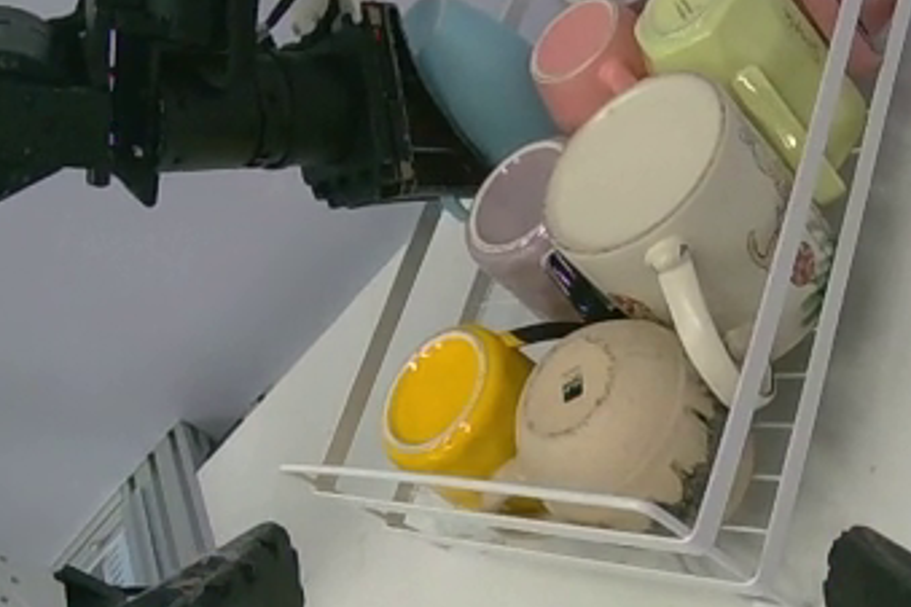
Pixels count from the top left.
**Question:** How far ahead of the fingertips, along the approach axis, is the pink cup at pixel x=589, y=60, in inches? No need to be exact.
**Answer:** 16 inches.

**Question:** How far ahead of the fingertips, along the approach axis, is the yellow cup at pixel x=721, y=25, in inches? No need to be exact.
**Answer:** 14 inches.

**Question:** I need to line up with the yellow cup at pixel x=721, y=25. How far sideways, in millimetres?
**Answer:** It comes to 69 millimetres to the right.

